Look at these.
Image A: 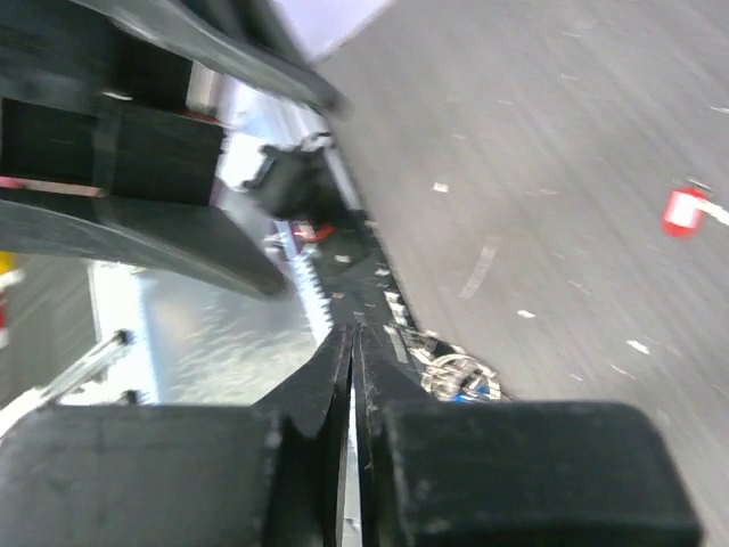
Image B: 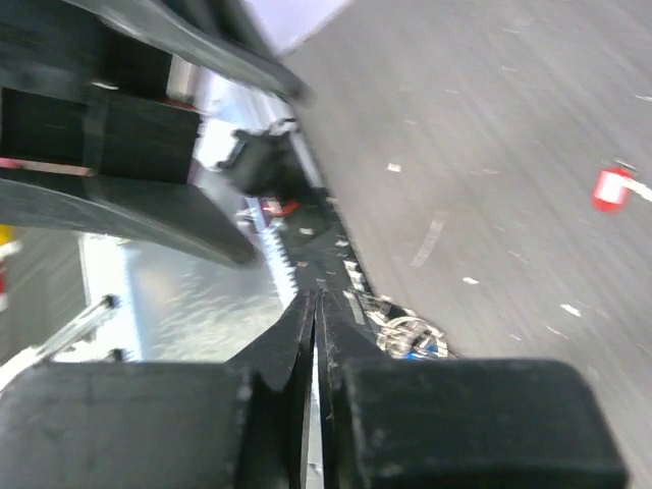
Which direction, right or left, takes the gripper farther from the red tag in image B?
left
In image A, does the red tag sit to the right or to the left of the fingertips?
right
